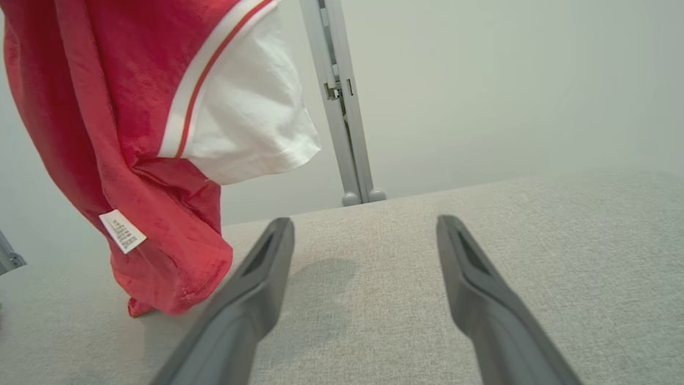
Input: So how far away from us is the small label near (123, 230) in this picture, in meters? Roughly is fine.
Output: Looks like 0.23 m.
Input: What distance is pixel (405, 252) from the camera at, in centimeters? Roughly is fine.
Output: About 38 cm from the camera.
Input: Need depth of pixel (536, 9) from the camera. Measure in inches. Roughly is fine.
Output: Approximately 27 in.
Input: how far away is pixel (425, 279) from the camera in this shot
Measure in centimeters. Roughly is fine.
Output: Roughly 33 cm.
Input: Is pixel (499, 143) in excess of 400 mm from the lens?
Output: yes
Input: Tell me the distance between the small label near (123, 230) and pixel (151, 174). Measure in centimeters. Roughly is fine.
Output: I'd say 4 cm.
